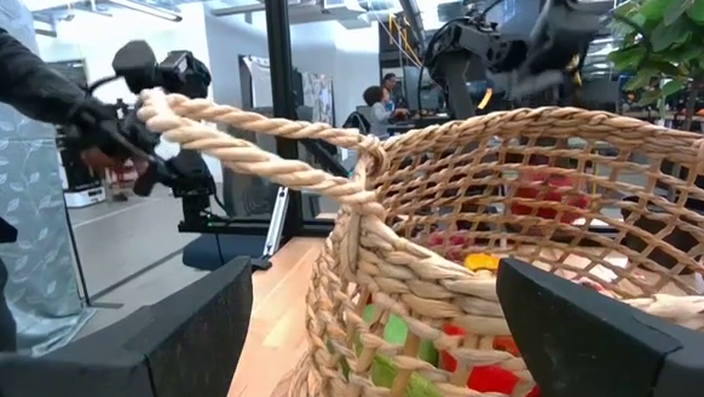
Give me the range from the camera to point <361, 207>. 17.9 cm
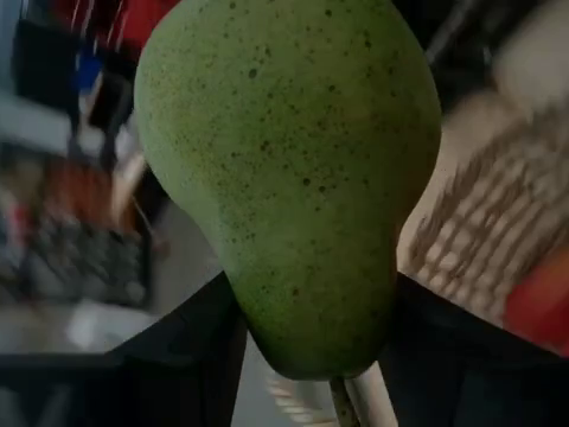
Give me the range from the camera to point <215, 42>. 7.0 cm
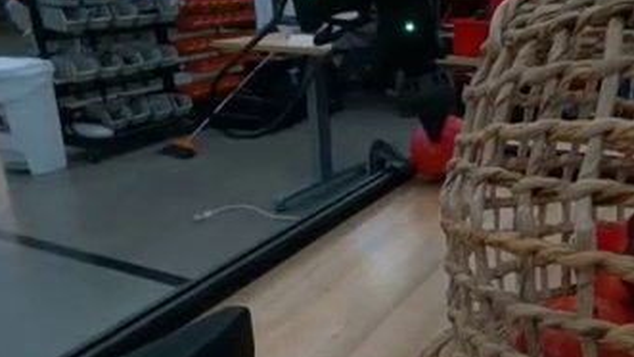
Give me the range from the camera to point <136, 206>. 336.5 cm
